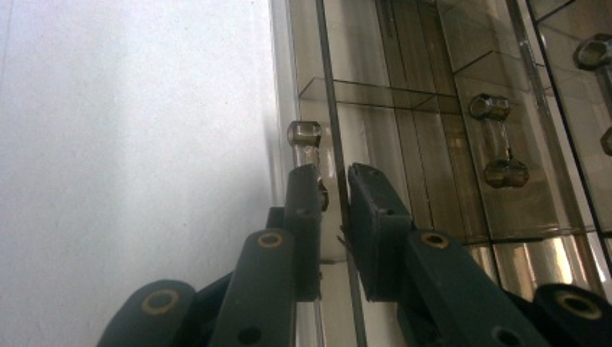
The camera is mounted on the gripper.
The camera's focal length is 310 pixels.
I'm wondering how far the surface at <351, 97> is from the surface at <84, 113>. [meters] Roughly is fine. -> Approx. 0.10 m
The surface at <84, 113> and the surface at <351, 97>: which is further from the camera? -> The surface at <351, 97>
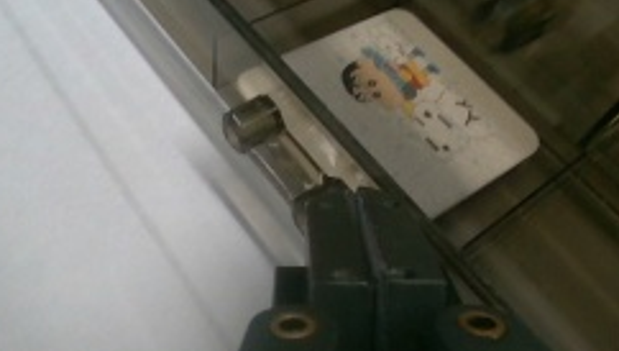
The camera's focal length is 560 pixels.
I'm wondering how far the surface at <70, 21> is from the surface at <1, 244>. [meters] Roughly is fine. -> Approx. 0.07 m
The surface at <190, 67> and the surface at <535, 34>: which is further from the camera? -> The surface at <190, 67>
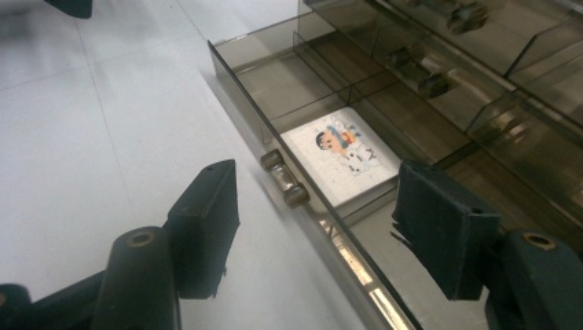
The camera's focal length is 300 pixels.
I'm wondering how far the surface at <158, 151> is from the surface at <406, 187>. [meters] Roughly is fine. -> Approx. 0.15 m
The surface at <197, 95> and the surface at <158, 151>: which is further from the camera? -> The surface at <197, 95>
